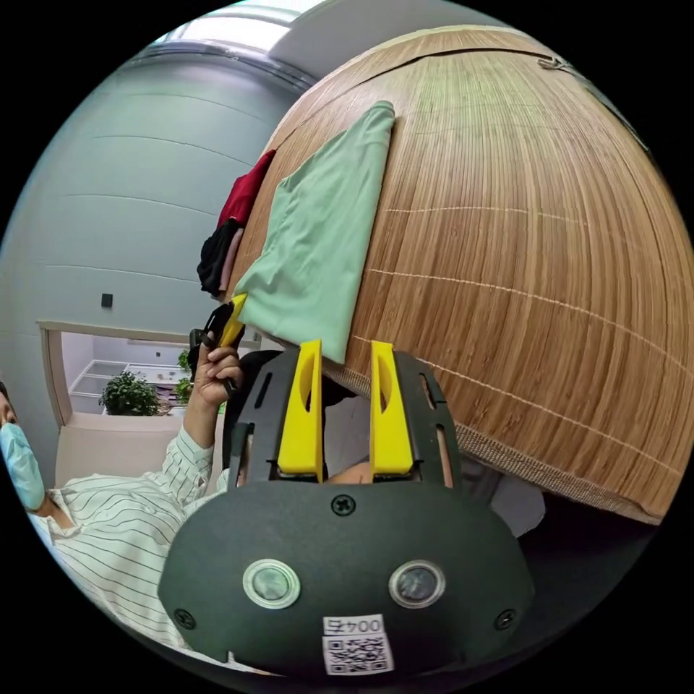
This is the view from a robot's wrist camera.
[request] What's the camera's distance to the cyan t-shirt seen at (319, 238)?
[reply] about 28 cm
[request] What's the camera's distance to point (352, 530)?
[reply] about 4 cm
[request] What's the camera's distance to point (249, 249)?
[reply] about 59 cm
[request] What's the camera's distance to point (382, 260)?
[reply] about 21 cm
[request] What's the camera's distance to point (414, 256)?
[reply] about 18 cm
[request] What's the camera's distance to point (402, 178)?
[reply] about 19 cm
